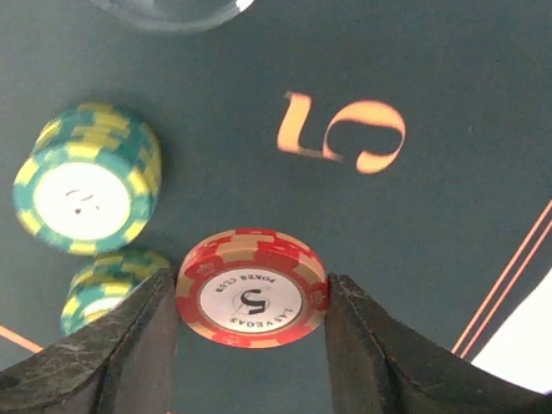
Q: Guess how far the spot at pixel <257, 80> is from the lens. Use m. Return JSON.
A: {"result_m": 0.169}
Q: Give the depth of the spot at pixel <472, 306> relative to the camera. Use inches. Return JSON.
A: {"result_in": 9.7}
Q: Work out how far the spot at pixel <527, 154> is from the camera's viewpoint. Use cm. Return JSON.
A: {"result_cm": 19.9}
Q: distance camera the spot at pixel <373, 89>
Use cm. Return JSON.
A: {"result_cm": 17.6}
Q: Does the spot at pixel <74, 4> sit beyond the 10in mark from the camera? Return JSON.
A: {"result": false}
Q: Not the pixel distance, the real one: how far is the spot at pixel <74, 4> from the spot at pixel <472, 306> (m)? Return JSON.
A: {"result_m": 0.201}
